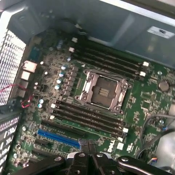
Distance of the blue slot strip @ 59,138 relative to the socket @ 103,91?
(1) 20 millimetres (2) 129 millimetres (3) 70 millimetres (4) 37 millimetres
-> (2)
Distance from point 43,63 to point 121,168?
(1) 137 millimetres (2) 75 millimetres (3) 248 millimetres
-> (3)
Camera-to-blue slot strip @ 59,138 range?
(1) 195 millimetres (2) 282 millimetres
-> (2)
what depth is the socket @ 103,91 at
(1) 616 millimetres (2) 295 millimetres (3) 1286 millimetres
-> (2)
Which is more close to camera, point 0,59 or point 135,91?
(1) point 135,91 (2) point 0,59
-> (2)
depth of point 43,63
(1) 496 millimetres (2) 290 millimetres
-> (2)
